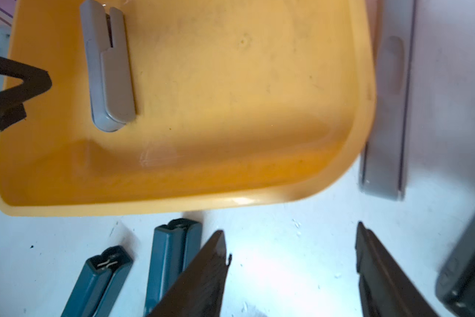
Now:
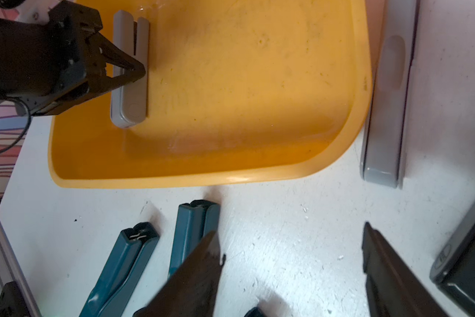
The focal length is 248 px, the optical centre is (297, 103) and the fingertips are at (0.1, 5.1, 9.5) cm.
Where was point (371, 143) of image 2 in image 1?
[370, 152]
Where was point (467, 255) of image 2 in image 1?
out of view
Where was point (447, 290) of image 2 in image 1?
[456, 310]
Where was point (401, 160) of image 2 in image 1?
[402, 170]
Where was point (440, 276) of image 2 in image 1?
[448, 295]
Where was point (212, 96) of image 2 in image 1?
[189, 102]
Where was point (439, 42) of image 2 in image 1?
[434, 42]
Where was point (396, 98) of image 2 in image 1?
[395, 104]
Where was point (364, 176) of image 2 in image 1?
[363, 188]
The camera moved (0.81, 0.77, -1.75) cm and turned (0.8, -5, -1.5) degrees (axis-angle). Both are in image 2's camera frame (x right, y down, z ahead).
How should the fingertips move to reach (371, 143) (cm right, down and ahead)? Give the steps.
In image 1: (370, 152)
Lens distortion: small
Without the rotation = (370, 152) rotated by (-0.8, 5, 1.5) degrees = (393, 159)
Shift in x = 393 − 371 = 22 px
Pixels from centre = 393 − 297 = 96 px
Depth = (focal length × move right − pixels from centre × move ahead) / shift = (248 × 0.81 − 96 × (-1.75)) / 22 = (200.88 − (-168)) / 22 = 368.88 / 22 = 16.8 cm
Right of the camera ≈ 5.1 cm
Down from the camera ≈ 2.5 cm
Offset = (right, down, depth) − fingertips = (5.1, 2.5, 16.8) − (0.1, 5.1, 9.5) = (5.0, -2.6, 7.3) cm
Would the fingertips close on that exact spot? no
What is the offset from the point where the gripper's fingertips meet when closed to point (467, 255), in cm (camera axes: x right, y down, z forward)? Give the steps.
In image 1: out of view, so can't triangulate
Estimated depth ≈ 13.2 cm
Right of the camera ≈ 9.1 cm
Down from the camera ≈ 7.6 cm
Offset = (right, down, depth) − fingertips = (9.1, 7.6, 13.2) − (0.1, 5.1, 9.5) = (9.0, 2.5, 3.7) cm
Would the fingertips close on that exact spot? no
